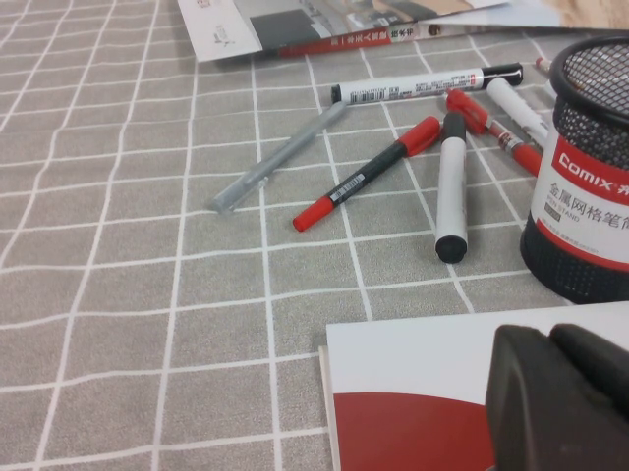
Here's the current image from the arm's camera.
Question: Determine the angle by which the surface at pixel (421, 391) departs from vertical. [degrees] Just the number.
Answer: 89

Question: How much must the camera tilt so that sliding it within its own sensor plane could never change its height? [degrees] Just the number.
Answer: 50

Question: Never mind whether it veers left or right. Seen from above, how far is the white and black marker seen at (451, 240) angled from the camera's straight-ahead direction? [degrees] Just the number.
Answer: 12

